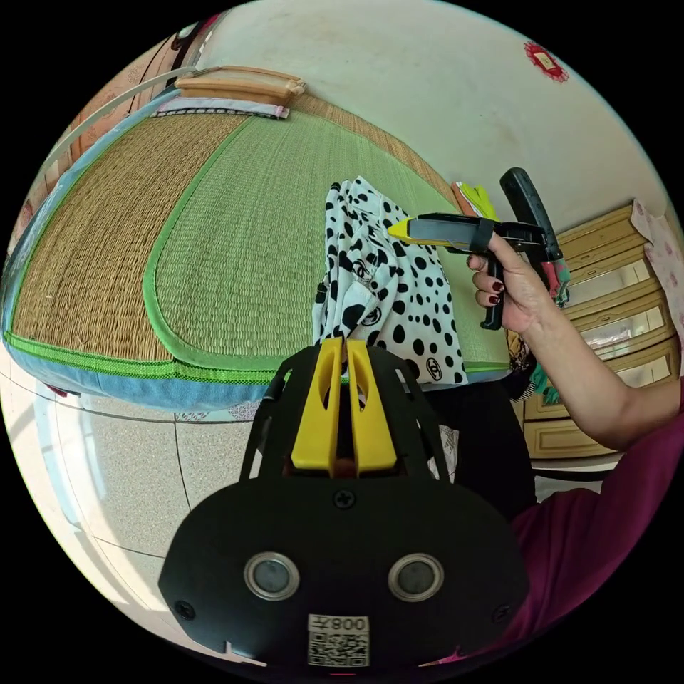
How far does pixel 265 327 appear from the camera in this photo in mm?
226

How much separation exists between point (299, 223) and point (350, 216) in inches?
3.80

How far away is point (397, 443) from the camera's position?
0.07m

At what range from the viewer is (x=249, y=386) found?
22.1cm

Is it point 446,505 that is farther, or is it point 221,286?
point 221,286

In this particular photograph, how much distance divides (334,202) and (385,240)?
119 millimetres

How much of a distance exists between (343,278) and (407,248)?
8.34 inches

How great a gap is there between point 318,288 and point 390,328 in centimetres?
12.4

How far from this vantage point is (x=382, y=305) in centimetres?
28.6

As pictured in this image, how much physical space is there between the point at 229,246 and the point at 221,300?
82mm

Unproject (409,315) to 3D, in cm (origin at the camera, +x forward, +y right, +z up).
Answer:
(33.5, 11.1, 5.8)

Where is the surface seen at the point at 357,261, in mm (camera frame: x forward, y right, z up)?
(278, 17, 128)

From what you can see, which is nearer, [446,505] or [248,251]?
[446,505]

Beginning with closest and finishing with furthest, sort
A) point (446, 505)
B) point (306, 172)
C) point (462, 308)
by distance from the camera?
point (446, 505) < point (306, 172) < point (462, 308)

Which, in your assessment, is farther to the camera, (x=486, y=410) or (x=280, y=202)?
(x=486, y=410)

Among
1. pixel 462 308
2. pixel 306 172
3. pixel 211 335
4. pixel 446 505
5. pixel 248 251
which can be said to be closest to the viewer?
pixel 446 505

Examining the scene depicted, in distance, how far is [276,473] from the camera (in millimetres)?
58

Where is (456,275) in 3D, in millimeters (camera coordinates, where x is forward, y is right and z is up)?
(568, 360, 238)

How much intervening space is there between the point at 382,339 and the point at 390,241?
20.2 cm

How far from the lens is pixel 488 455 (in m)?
0.44

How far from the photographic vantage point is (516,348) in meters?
0.76

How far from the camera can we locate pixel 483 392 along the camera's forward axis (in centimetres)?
59.4

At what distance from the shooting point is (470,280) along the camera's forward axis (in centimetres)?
63.6
